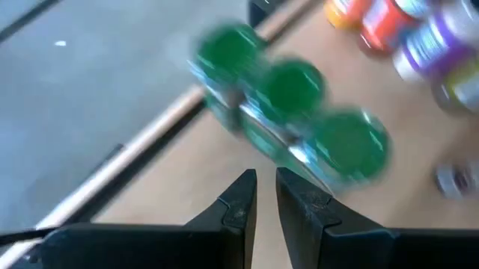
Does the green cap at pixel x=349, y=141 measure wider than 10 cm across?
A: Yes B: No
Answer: B: No
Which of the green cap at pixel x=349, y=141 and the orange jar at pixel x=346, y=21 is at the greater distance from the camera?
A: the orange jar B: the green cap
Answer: A: the orange jar
